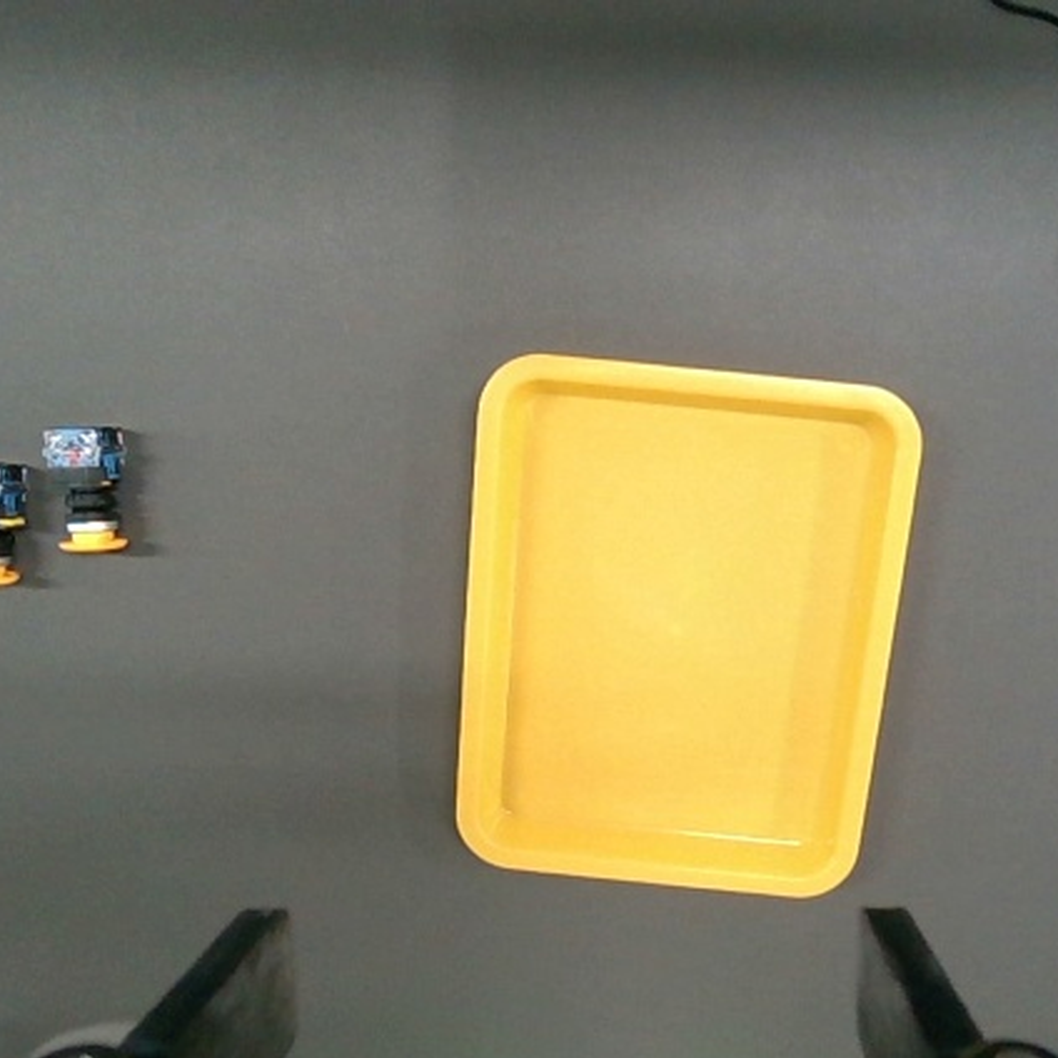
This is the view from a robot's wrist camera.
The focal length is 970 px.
will need to grip the yellow tray at <689, 625>, how wide is it
I need it in cm. Return JSON.
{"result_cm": 26.6}

What is the depth value of the yellow tray at <689, 625>? I need it in cm. Return JSON.
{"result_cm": 62.8}

